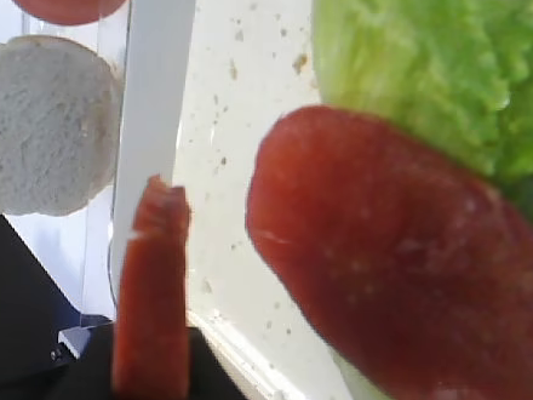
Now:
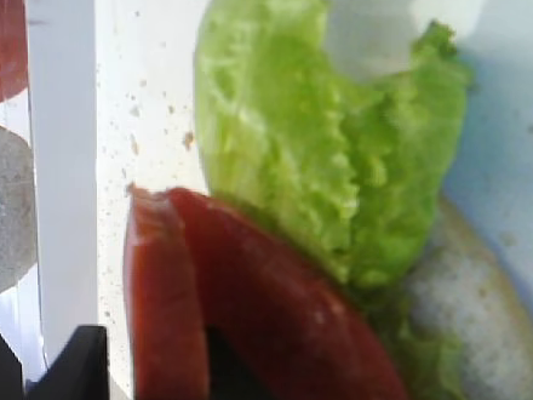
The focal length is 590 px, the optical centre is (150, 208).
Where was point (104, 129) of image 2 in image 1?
[198, 54]
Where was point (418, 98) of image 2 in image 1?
out of view
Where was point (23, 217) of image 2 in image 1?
[98, 141]
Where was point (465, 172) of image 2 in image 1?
out of view
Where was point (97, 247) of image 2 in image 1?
[172, 174]
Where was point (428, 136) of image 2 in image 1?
out of view
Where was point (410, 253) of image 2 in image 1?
out of view
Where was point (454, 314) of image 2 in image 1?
out of view
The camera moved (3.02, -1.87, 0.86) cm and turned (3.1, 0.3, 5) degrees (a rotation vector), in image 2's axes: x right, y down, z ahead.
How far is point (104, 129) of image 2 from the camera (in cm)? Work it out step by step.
In image 1: (198, 54)
Lens distortion: small
Corrected for the turn = (198, 54) rotated by (-3.1, -0.3, -5) degrees = (182, 84)
Shift in x = 182 − 104 = 78 px
Pixels from centre = 182 − 150 = 32 px
Depth = (focal length × move right − pixels from centre × move ahead) / shift = (590 × 3.02 − 32 × 0.86) / 78 = (1781.8 − 27.52) / 78 = 1754.28 / 78 = 22.5 cm
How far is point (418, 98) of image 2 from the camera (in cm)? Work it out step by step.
In image 1: out of view, so can't triangulate
Depth by eye ≈ 9.5 cm
